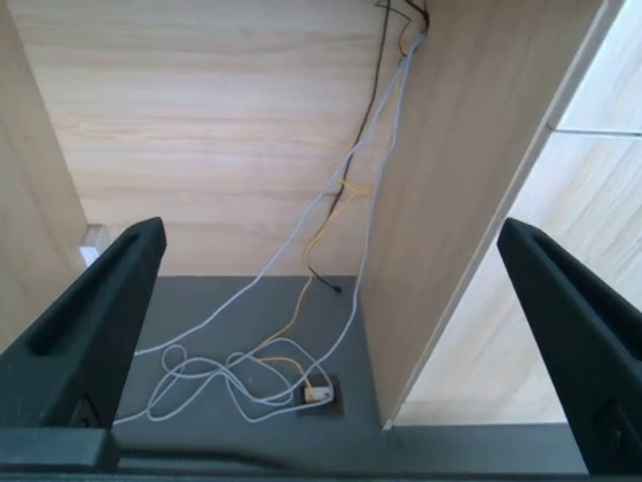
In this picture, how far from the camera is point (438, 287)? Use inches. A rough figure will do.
30
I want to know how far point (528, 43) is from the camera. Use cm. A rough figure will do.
52
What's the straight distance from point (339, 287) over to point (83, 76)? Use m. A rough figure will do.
0.82
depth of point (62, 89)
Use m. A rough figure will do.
0.89
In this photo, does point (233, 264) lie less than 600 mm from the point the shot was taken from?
No
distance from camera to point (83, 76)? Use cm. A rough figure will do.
88
